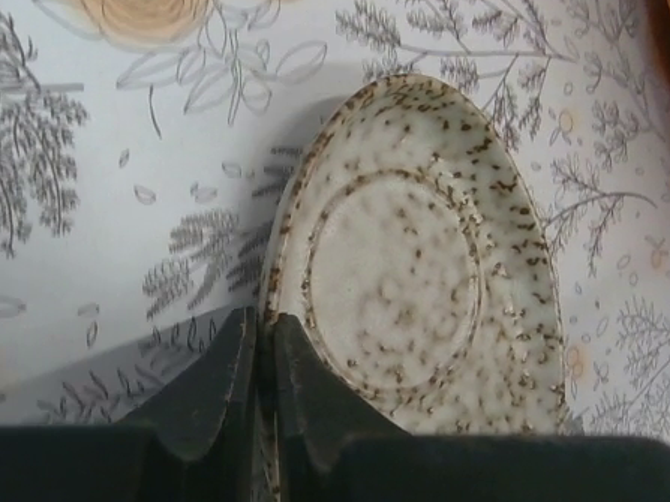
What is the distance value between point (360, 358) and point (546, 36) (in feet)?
0.497

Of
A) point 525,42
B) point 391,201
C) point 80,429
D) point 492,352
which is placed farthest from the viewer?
point 525,42

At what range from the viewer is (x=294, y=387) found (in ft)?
0.314

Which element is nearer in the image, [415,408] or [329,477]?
[329,477]

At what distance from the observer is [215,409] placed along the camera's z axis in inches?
3.34

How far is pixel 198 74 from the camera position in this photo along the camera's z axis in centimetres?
14.5

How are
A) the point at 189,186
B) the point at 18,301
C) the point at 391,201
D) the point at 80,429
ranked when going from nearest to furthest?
the point at 80,429 < the point at 18,301 < the point at 189,186 < the point at 391,201

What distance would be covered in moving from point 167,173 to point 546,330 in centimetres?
13.7

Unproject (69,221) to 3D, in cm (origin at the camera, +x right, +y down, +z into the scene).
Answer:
(-5.9, -0.7, 12.5)

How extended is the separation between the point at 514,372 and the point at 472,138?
8.2 cm

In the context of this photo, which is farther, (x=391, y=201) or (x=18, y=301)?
(x=391, y=201)

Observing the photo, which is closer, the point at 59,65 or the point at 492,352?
the point at 59,65

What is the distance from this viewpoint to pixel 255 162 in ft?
0.508

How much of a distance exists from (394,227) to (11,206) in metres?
0.102

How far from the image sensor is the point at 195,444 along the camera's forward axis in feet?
0.225

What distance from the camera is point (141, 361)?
135 mm

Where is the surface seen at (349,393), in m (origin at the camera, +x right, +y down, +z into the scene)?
(0.002, 0.022, 0.093)

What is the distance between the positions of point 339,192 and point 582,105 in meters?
0.141

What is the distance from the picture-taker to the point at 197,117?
0.145 m

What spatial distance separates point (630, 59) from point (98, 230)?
0.248 m

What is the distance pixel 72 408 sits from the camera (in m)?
0.125

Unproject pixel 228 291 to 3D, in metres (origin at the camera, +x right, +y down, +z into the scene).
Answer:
(-0.027, 0.010, 0.150)

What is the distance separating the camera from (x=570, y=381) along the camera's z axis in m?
0.243
